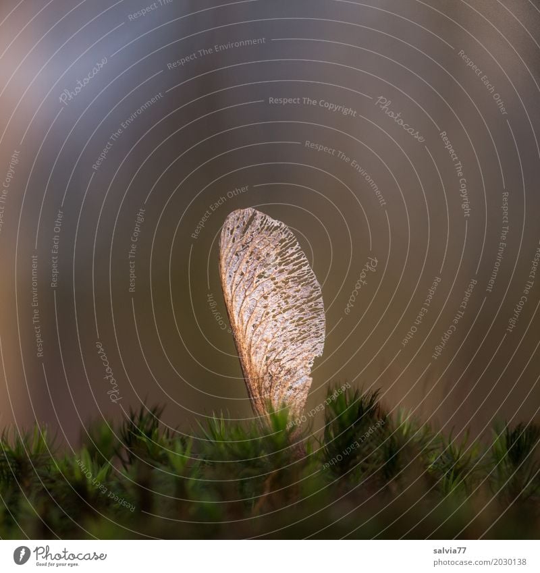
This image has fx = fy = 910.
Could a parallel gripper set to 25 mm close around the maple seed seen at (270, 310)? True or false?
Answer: True.
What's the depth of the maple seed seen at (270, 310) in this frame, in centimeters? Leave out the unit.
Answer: 12
